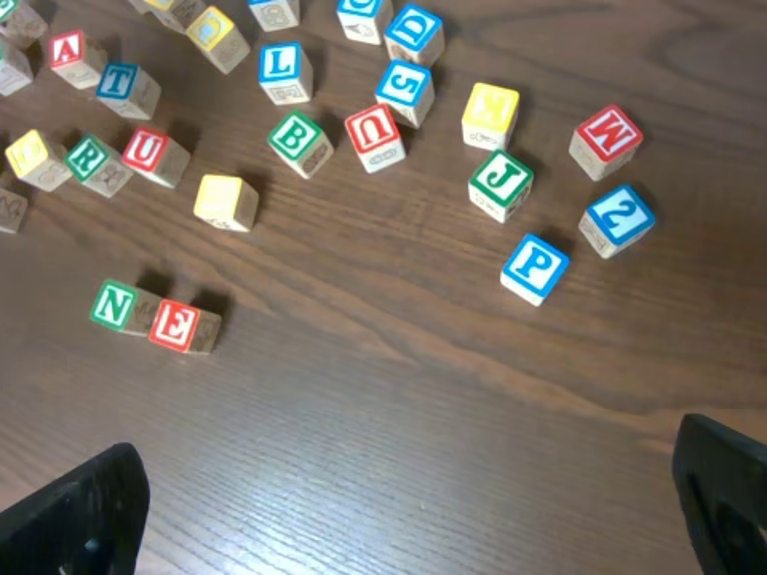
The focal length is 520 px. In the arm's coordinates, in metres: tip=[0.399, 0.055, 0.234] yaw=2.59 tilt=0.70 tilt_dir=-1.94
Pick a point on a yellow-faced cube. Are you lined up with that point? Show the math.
Yellow-faced cube: at (227, 198)
Going straight down, the gripper lands at: (455, 438)
Offset right in the picture ≈ -0.148 m
Offset up in the picture ≈ 0.157 m
Picture right, in the arm's axes = (cos(yaw), sin(yaw)) = (cos(2.59), sin(2.59)) = (-0.852, 0.524)
Picture up, in the arm's axes = (-sin(yaw), cos(yaw)) = (-0.524, -0.852)
Move = offset right * picture right + offset up * picture up = -0.148 * (-0.852, 0.524) + 0.157 * (-0.524, -0.852) = (0.044, -0.211) m
Goal = tip + move = (0.399, 0.055) + (0.044, -0.211) = (0.443, -0.156) m
Distance to move = sqrt(0.044^2 + (-0.211)^2) = 0.216 m
Lined up (within 0.02 m)? 0.216 >= 0.02, so no
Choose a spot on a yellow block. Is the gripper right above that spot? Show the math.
Yellow block: at (489, 114)
Going straight down, the gripper lands at: (455, 438)
Offset right in the picture ≈ 0.029 m
Offset up in the picture ≈ 0.202 m
Picture right, in the arm's axes = (cos(yaw), sin(yaw)) = (cos(2.59), sin(2.59)) = (-0.852, 0.524)
Picture up, in the arm's axes = (-sin(yaw), cos(yaw)) = (-0.524, -0.852)
Move = offset right * picture right + offset up * picture up = 0.029 * (-0.852, 0.524) + 0.202 * (-0.524, -0.852) = (-0.131, -0.157) m
Goal = tip + move = (0.399, 0.055) + (-0.131, -0.157) = (0.268, -0.102) m
Distance to move = sqrt((-0.131)^2 + (-0.157)^2) = 0.204 m
Lined up (within 0.02 m)? 0.204 >= 0.02, so no
